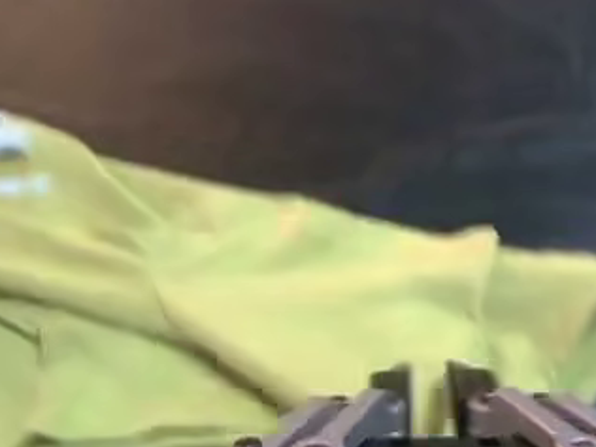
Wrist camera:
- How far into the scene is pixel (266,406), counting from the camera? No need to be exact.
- ~27 cm.
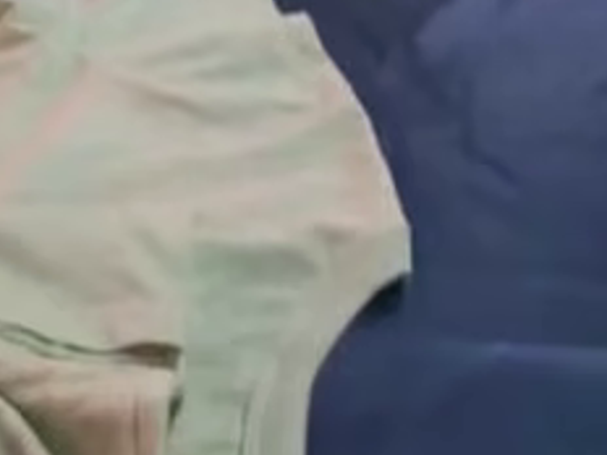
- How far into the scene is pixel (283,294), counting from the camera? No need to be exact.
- ~32 cm.
